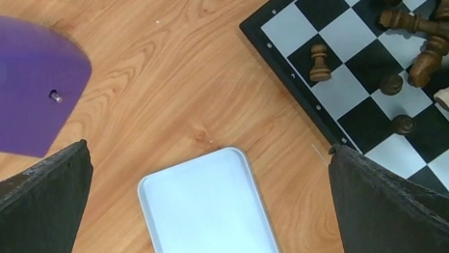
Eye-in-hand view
The Euclidean distance from the gripper fingertips to the white lid at <222, 244> is 22.5 centimetres.
